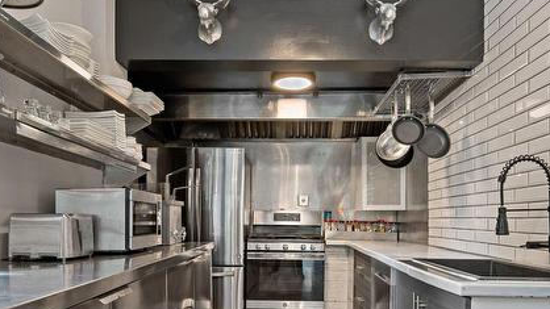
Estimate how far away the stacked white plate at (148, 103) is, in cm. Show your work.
Edge pixels: (132, 90), (164, 109)
Real size ~ 22.7 cm
Size in the image = sqrt((164 - 132)**2 + (109 - 90)**2) = 37 px
Focal length ~ 440 px
Depth = focal length * real size / size in the image = 440 * 22.7 / 37 = 269.9 cm
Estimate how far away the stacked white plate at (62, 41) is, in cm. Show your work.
Edge pixels: (21, 19), (97, 74)
Real size ~ 40.3 cm
Size in the image = sqrt((97 - 21)**2 + (74 - 19)**2) = 94 px
Depth = focal length * real size / size in the image = 440 * 40.3 / 94 = 188.6 cm
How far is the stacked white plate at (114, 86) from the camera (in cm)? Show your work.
Edge pixels: (100, 76), (130, 95)
Real size ~ 19.3 cm
Size in the image = sqrt((130 - 100)**2 + (95 - 76)**2) = 36 px
Depth = focal length * real size / size in the image = 440 * 19.3 / 36 = 235.9 cm
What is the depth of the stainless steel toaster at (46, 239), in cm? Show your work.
Edge pixels: (7, 236), (94, 237)
Real size ~ 35.7 cm
Size in the image = sqrt((94 - 7)**2 + (237 - 236)**2) = 87 px
Depth = focal length * real size / size in the image = 440 * 35.7 / 87 = 180.6 cm
